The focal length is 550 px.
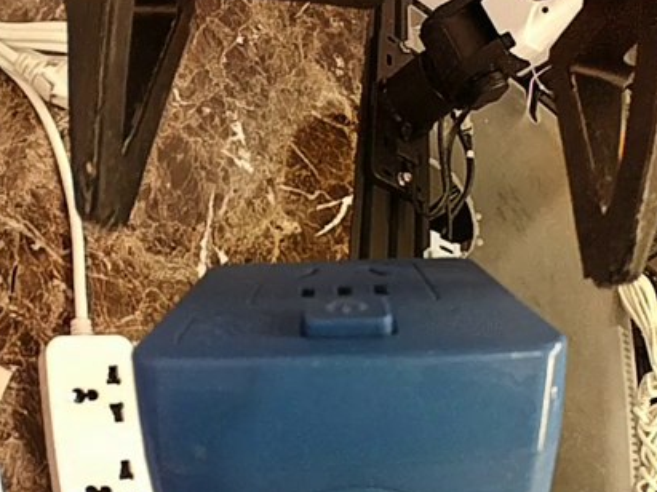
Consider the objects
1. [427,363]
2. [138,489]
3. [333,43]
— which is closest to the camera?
[427,363]

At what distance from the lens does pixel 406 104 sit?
0.490 metres

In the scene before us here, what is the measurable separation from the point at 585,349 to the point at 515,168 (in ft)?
0.773

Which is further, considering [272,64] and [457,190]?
[457,190]

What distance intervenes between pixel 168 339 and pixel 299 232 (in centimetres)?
33.9

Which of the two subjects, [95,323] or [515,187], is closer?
[95,323]

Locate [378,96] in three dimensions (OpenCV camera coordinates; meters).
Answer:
(0.046, -0.142, 0.508)

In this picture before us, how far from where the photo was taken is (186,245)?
1.149 feet

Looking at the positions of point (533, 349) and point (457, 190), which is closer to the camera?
point (533, 349)

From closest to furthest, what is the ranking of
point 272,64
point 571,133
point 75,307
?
point 571,133 < point 75,307 < point 272,64

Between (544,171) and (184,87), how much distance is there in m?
0.490

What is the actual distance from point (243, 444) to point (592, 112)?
4.06 inches

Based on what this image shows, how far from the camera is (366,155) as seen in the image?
479 mm

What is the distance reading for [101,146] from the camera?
8.5 centimetres

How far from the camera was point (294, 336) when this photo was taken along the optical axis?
0.073 meters

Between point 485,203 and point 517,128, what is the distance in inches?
6.86

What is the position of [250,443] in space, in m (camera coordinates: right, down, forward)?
(-0.010, 0.025, 0.068)

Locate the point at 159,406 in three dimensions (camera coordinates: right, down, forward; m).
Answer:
(-0.022, 0.021, 0.067)

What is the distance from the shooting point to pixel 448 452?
0.068m

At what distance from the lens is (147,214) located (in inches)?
13.45

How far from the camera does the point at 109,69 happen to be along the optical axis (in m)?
0.083

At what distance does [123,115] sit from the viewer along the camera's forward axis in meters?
0.096
